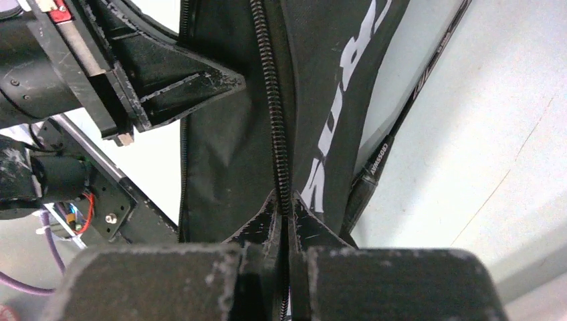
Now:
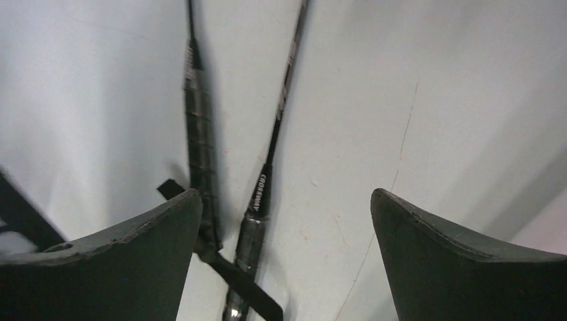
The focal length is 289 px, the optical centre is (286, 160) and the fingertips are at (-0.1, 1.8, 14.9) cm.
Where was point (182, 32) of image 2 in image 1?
out of view
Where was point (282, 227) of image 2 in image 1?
[383, 196]
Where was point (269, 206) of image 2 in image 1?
[381, 174]
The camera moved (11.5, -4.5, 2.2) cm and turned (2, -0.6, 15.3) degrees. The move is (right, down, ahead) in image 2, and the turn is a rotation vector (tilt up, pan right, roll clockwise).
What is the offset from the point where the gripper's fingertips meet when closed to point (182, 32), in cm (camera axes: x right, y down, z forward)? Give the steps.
Same point in image 1: out of view, so can't triangulate
Estimated depth ≈ 29.3 cm
Right of the camera ≈ -10.6 cm
Down from the camera ≈ -13.2 cm
Offset = (right, down, depth) − fingertips = (-10.6, -13.2, 29.3) − (-0.1, 1.8, 14.9) = (-10.5, -15.0, 14.4) cm
Between the fingers? no
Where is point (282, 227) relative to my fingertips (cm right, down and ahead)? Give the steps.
Same point in image 1: (383, 196)
Lens distortion: small
With the camera's turn undone = (383, 196) rotated by (-2, 0.6, -15.3) degrees = (394, 179)
Parallax in x = 394 − 282 = 112 px
Pixels from centre = 394 − 286 = 108 px
Depth = (focal length × move right − pixels from centre × move ahead) / parallax = (289 × 11.5 − 108 × 2.2) / 112 = (3323.5 − 237.6) / 112 = 3085.9 / 112 = 27.6 cm
Right of the camera = (x − centre x) × depth / focal length = (282 − 286) × 27.6 / 289 = -0.4 cm
Down from the camera = (y − centre y) × depth / focal length = (227 − 160) × 27.6 / 289 = 6.4 cm
Offset = (right, down, depth) − fingertips = (-0.4, 6.4, 27.6) − (-0.1, 1.8, 14.9) = (-0.3, 4.6, 12.7) cm
Between the fingers? no
